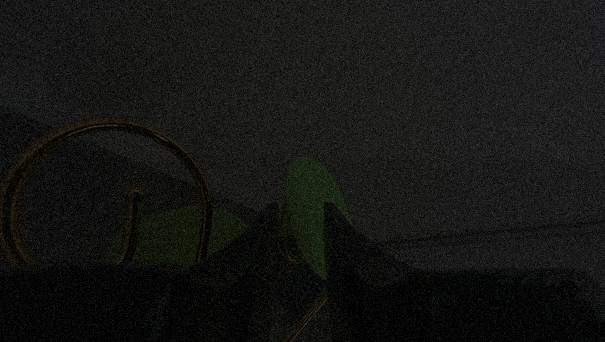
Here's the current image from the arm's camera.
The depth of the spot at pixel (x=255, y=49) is 28.5 centimeters.
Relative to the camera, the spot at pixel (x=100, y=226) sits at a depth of 37.7 centimeters.
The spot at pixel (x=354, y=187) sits 54.1 centimeters from the camera.
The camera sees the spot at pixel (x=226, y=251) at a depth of 8.9 centimeters.
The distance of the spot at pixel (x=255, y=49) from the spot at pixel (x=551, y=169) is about 44.9 centimeters.
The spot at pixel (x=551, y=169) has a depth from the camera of 44.5 centimeters.
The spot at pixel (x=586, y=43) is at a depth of 26.1 centimeters.
